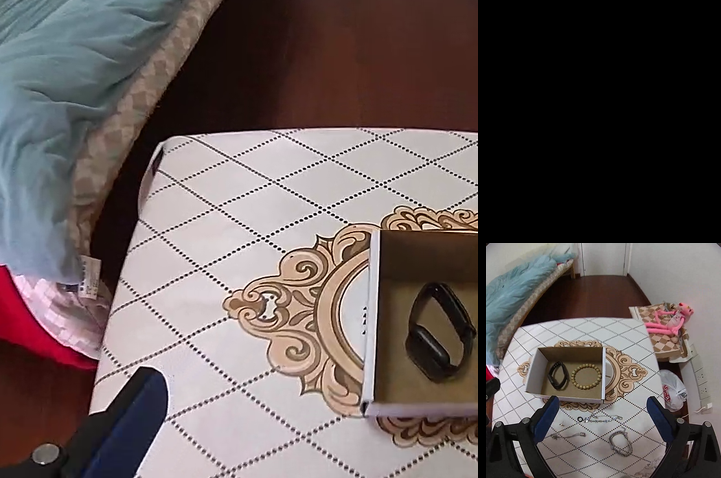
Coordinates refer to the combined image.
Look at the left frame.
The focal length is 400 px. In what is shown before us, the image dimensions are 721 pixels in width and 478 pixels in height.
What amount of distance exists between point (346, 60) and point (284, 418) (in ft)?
4.194

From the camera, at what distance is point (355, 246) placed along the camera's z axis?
0.339m

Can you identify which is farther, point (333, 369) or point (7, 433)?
point (7, 433)

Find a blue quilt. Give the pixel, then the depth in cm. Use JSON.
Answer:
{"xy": [15, 75], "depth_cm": 38.9}

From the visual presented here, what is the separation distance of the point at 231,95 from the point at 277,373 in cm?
111.4

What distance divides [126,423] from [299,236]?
0.938 ft

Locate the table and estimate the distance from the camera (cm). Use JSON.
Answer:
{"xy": [255, 217], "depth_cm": 38.1}

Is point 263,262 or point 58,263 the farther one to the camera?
point 58,263

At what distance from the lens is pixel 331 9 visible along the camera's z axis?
150.2 centimetres

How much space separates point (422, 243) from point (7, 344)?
1.068m

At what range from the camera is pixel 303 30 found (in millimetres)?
1424

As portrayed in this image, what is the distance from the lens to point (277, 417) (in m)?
0.277

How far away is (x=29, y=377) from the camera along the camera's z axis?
871 mm

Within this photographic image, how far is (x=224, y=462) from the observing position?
265 mm

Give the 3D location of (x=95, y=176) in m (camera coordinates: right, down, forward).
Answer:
(-0.200, -0.085, 0.518)

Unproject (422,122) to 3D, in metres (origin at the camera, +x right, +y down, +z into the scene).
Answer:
(0.510, -0.342, 1.018)

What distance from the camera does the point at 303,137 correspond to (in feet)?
1.407

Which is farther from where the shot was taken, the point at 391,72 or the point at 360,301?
the point at 391,72

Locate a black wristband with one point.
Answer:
(439,334)

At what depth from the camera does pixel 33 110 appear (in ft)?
1.259
